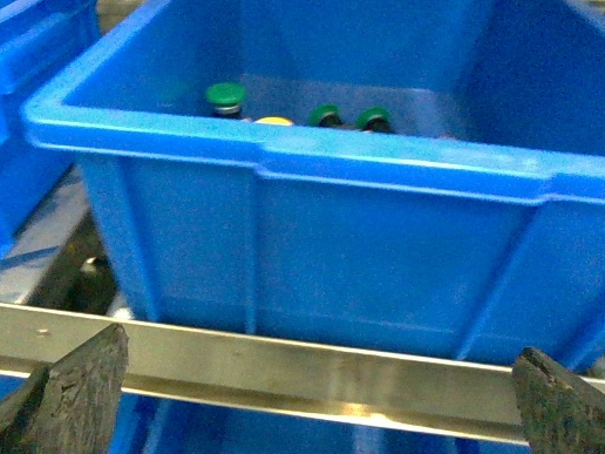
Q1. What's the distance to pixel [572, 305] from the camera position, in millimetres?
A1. 255 millimetres

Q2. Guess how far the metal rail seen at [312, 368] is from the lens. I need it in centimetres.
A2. 27.6 centimetres

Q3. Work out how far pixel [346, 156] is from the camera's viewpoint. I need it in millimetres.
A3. 190 millimetres

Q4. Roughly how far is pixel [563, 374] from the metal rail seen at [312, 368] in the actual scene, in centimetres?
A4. 20.0 centimetres

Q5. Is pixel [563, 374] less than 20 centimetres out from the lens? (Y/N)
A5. Y

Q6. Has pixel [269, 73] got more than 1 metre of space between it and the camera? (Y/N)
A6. N

